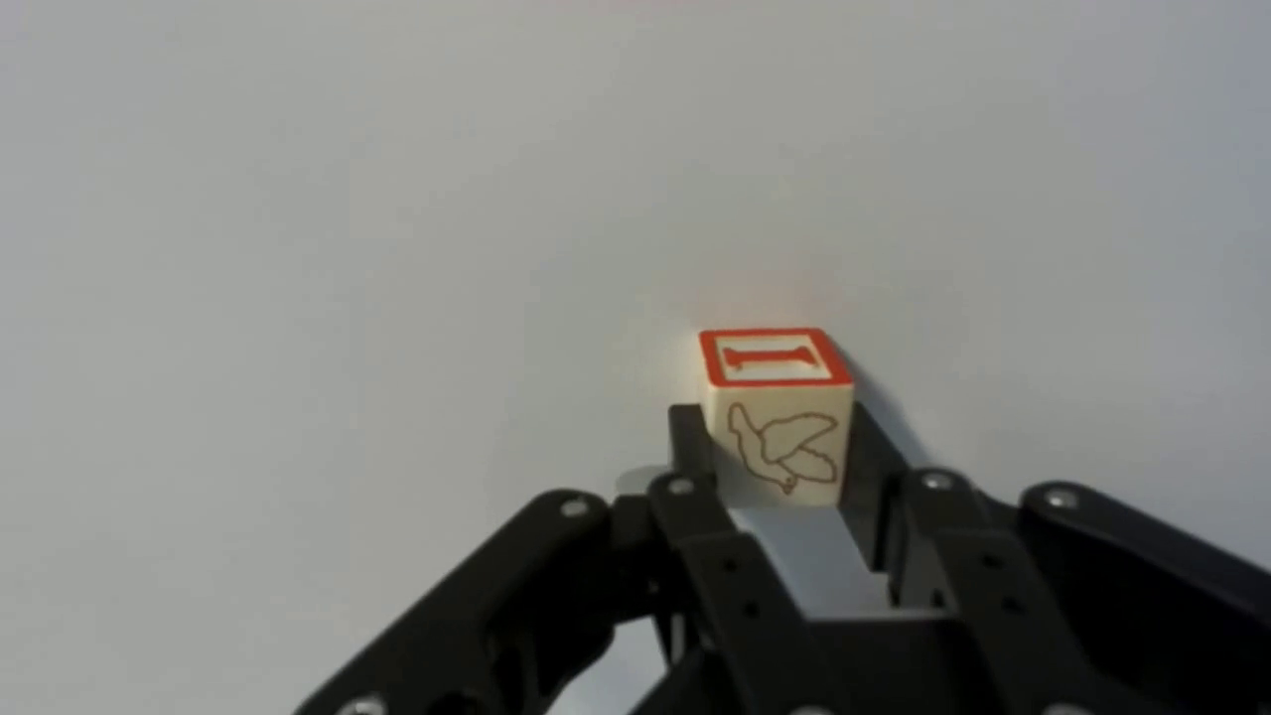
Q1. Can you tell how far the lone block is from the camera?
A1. Measured from the camera, the lone block is 14.8 centimetres away.

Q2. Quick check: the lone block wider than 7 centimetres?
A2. no

